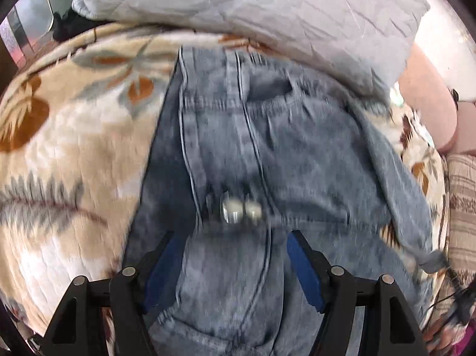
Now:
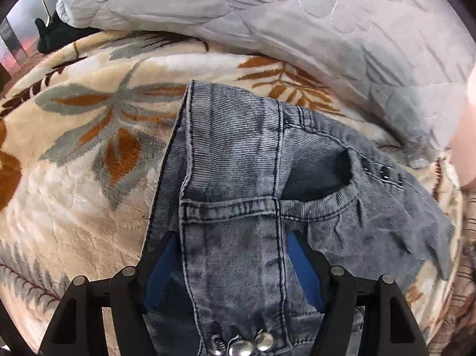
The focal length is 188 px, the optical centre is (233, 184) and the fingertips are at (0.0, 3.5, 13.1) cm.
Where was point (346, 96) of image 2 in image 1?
[299, 57]
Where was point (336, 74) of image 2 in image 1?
[284, 38]
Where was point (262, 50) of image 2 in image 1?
[232, 30]
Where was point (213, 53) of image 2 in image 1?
[200, 33]
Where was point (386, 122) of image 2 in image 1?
[333, 71]
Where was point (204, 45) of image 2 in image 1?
[193, 31]
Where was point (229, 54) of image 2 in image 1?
[211, 33]
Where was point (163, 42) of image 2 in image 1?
[164, 29]
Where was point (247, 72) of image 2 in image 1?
[224, 44]
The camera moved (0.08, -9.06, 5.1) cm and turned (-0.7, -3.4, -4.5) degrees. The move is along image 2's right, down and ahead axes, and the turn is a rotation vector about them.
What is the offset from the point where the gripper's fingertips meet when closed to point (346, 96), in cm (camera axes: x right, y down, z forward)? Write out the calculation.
Match in image 1: (299, 57)
Lens distortion: too large to triangulate
Depth ≈ 15.8 cm
Right of the camera ≈ 12.1 cm
Down from the camera ≈ -9.4 cm
Offset = (right, down, depth) - fingertips = (12.1, -9.4, 15.8) - (0.0, 3.5, 13.1) = (12.1, -12.9, 2.7) cm
Between the fingers? no
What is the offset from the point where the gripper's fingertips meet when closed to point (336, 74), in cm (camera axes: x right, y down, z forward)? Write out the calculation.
Match in image 1: (284, 38)
Lens distortion: too large to triangulate
Depth ≈ 13.6 cm
Right of the camera ≈ 9.8 cm
Down from the camera ≈ -10.4 cm
Offset = (right, down, depth) - fingertips = (9.8, -10.4, 13.6) - (0.0, 3.5, 13.1) = (9.8, -13.9, 0.5) cm
Between the fingers? no
